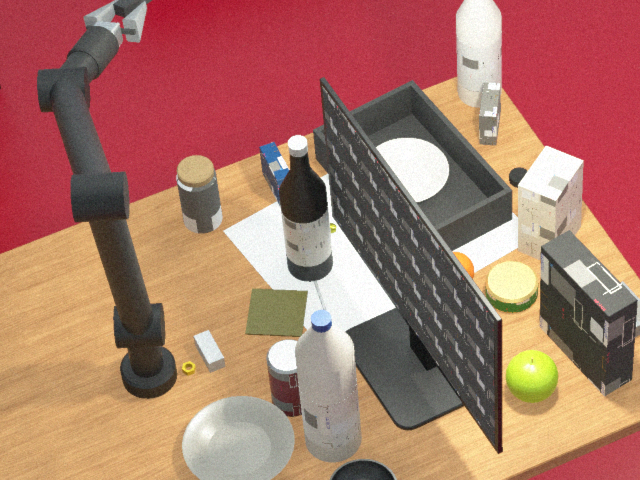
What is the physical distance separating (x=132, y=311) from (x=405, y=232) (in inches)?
16.87

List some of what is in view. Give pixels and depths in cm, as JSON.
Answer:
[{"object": "tile", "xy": [276, 312], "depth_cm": 377.4}, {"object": "box", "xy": [489, 114], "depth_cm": 392.2}]

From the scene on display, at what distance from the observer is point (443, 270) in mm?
3343

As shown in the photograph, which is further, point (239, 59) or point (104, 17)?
point (239, 59)

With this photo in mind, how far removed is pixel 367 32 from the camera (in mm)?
5136

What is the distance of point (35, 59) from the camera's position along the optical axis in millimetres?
5147

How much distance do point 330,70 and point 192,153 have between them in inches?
14.54

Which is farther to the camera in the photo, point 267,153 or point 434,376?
point 267,153

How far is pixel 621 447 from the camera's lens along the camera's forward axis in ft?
14.465

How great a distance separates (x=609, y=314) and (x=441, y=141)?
605 millimetres

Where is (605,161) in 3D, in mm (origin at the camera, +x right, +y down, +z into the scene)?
(595, -164, 4858)

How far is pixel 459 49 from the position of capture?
3949 mm

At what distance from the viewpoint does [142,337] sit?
3.578m

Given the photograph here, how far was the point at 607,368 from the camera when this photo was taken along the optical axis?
3579mm

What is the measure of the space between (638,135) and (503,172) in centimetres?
103.1

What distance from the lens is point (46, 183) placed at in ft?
16.130

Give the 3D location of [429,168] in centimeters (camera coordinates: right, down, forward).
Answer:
(18.5, -12.1, 393.9)
